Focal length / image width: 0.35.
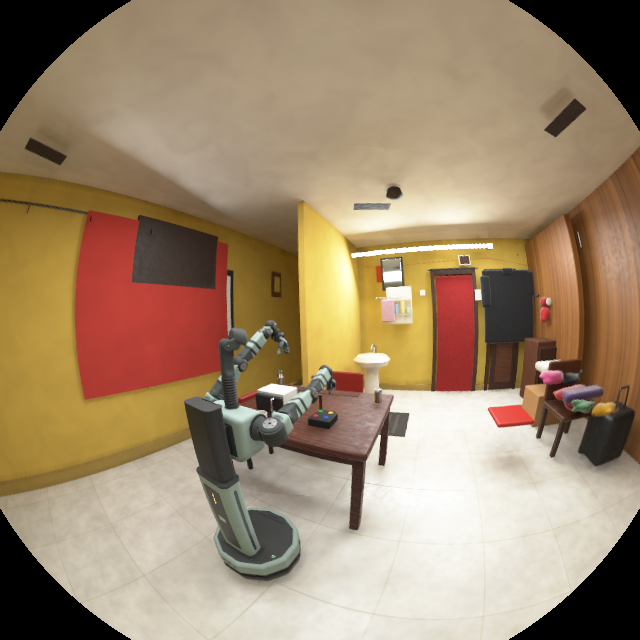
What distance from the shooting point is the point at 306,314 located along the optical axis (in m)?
2.55

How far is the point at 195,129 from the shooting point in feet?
3.56

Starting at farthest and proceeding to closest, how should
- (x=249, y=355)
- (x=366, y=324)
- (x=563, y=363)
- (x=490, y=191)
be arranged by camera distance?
1. (x=366, y=324)
2. (x=490, y=191)
3. (x=563, y=363)
4. (x=249, y=355)

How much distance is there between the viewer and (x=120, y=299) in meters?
1.68

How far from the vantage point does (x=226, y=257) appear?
3103mm

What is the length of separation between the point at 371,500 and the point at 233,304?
3.13 m

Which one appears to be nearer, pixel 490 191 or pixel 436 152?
pixel 436 152

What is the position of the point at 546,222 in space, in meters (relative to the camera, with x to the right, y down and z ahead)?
(3.802, -1.637, 2.096)

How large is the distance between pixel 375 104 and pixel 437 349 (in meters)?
4.07

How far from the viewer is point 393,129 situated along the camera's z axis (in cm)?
126.1

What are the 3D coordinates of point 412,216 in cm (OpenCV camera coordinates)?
(139.6, -156.2, 293.3)

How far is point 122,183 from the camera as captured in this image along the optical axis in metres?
1.37

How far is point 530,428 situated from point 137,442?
15.798 ft

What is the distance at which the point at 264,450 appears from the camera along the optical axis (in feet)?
7.35

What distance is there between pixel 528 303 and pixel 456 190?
2.65 meters

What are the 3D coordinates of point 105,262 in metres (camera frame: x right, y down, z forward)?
(-2.195, -0.588, 1.483)

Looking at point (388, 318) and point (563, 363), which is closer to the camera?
point (563, 363)

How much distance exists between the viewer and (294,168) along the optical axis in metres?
1.85

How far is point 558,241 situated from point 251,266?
16.606 ft

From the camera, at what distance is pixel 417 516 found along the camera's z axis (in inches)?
43.51

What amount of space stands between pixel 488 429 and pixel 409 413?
1257mm

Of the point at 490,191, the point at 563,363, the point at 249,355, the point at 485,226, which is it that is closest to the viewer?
the point at 249,355
